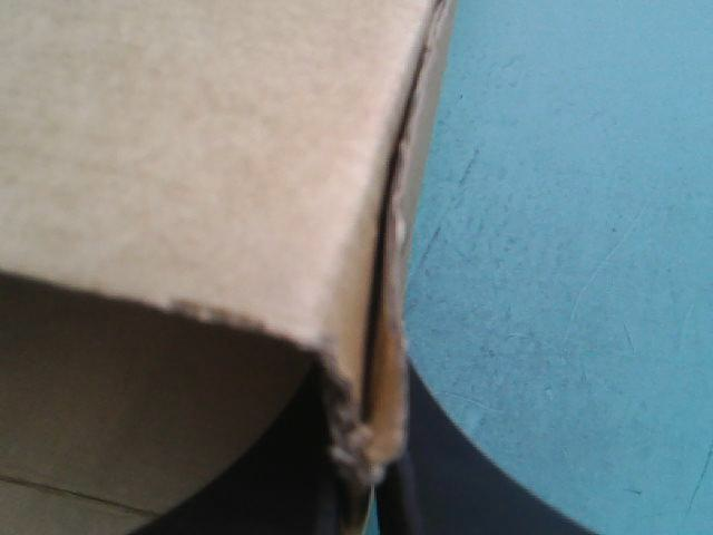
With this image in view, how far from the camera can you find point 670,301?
0.26 m

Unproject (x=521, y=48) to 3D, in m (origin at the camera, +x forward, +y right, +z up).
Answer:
(0.335, 0.101, 0.117)

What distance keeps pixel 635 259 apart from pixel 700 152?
0.08m

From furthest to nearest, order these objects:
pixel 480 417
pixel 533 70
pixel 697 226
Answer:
pixel 533 70
pixel 697 226
pixel 480 417

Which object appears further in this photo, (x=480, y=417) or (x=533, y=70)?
(x=533, y=70)

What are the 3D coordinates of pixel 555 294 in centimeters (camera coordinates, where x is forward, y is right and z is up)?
(26.4, 9.6, -2.5)

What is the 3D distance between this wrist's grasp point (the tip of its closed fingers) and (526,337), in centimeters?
15.3

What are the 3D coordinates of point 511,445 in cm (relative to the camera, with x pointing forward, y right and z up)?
(23.3, 6.6, -8.5)

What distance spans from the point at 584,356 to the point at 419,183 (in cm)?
11.4

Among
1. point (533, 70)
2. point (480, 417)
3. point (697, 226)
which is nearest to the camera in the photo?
point (480, 417)

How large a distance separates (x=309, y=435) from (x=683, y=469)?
0.21 metres

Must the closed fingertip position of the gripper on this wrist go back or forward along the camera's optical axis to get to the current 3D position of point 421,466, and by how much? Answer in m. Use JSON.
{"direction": "back", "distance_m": 0.047}

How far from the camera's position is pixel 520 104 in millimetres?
317

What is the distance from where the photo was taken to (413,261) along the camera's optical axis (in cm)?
27.1

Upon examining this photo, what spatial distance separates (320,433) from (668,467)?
0.682ft

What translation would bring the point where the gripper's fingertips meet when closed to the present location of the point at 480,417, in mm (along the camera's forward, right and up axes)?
(115, 52, -43)

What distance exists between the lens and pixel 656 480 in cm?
22.7

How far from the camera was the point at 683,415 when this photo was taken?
0.783ft

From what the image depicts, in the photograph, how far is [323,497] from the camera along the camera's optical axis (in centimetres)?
6.7

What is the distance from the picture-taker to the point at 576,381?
24.5cm

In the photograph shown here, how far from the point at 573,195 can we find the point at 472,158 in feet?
0.18

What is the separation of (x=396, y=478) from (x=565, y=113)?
0.28 metres

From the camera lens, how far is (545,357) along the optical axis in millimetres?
250

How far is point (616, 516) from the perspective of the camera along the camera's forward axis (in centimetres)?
22.1

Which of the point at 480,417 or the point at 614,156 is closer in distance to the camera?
the point at 480,417

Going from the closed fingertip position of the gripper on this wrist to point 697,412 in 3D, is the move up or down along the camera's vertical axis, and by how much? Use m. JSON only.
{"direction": "down", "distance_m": 0.042}

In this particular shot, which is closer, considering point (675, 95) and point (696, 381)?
point (696, 381)
